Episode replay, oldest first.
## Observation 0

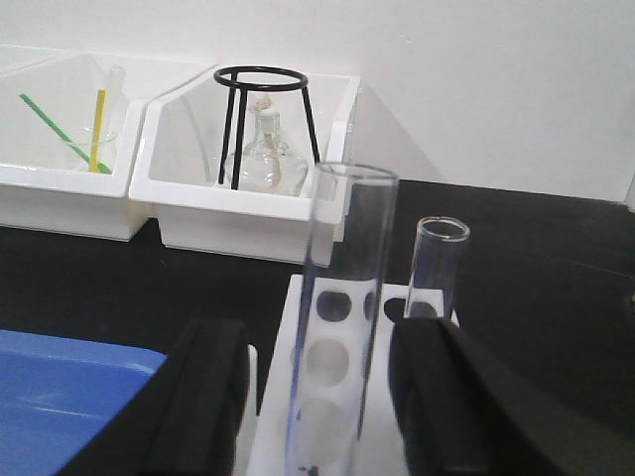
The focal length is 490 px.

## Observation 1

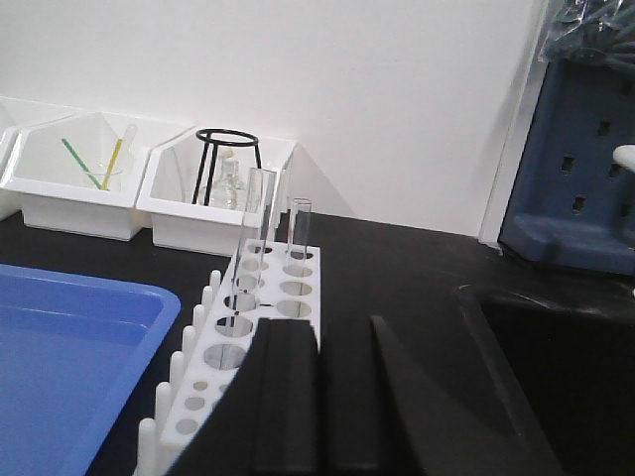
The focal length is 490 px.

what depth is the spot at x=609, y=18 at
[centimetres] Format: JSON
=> {"estimate_cm": 60}
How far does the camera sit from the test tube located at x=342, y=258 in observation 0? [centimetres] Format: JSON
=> {"estimate_cm": 11}
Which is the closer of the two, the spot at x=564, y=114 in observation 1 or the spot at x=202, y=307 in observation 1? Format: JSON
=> {"estimate": "spot at x=202, y=307 in observation 1"}
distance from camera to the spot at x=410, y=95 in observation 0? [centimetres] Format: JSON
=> {"estimate_cm": 54}
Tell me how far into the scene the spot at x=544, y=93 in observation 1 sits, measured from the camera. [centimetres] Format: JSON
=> {"estimate_cm": 70}
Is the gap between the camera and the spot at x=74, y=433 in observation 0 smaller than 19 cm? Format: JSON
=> {"estimate": false}
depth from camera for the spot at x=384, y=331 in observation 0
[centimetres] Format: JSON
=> {"estimate_cm": 20}
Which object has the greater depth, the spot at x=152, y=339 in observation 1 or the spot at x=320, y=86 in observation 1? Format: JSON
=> {"estimate": "spot at x=320, y=86 in observation 1"}
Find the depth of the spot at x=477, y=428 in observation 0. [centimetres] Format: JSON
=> {"estimate_cm": 8}
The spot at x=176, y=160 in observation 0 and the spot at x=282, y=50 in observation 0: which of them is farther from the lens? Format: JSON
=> {"estimate": "spot at x=282, y=50 in observation 0"}
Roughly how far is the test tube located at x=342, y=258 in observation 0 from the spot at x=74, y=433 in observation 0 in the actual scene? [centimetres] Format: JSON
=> {"estimate_cm": 20}
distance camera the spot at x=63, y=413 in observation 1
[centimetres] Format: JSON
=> {"estimate_cm": 33}
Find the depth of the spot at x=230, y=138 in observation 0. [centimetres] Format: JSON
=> {"estimate_cm": 45}
